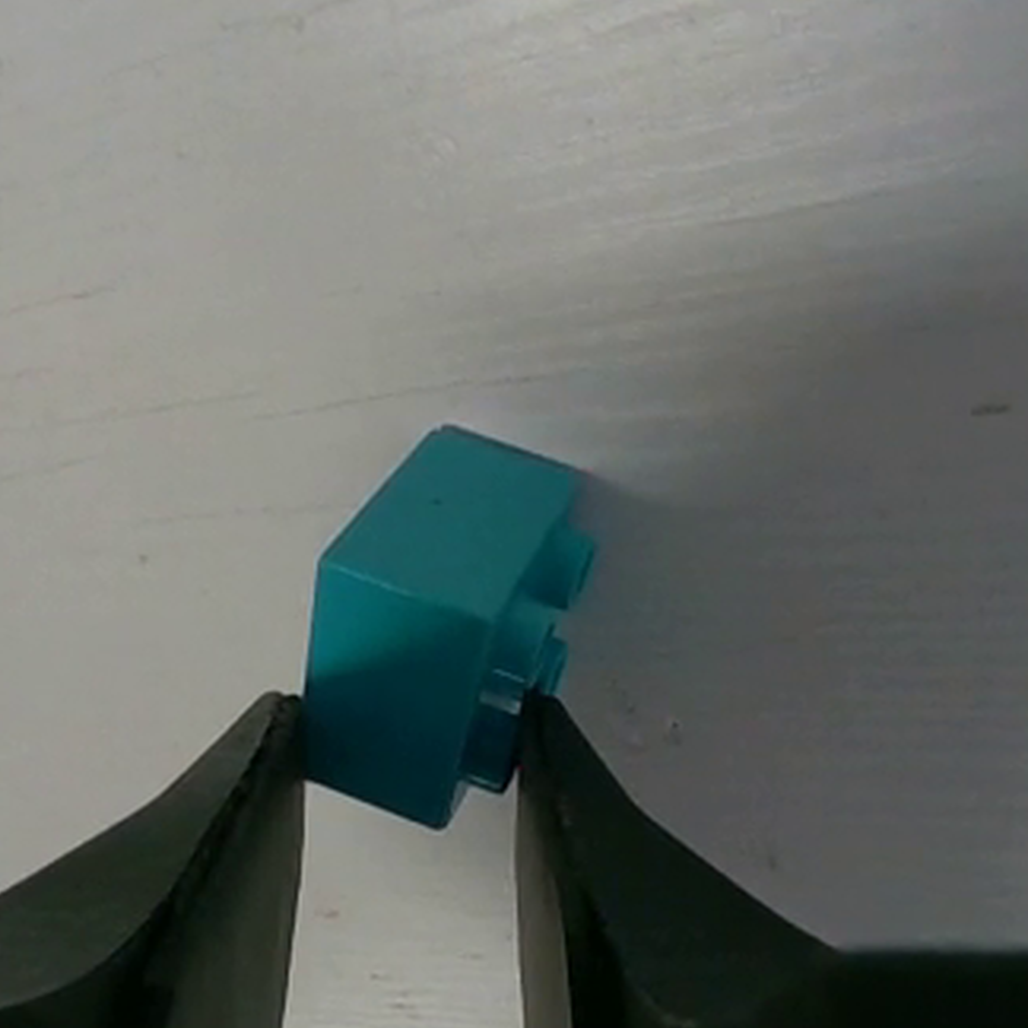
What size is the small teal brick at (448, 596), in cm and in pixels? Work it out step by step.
True size ≈ 4.4 cm
Edges: (375, 804), (502, 445)
Size in the image = √((502 - 375)² + (804 - 445)²) = 381 px
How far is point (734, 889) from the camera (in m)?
0.091
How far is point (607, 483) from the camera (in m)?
0.148
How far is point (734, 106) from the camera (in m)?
0.122
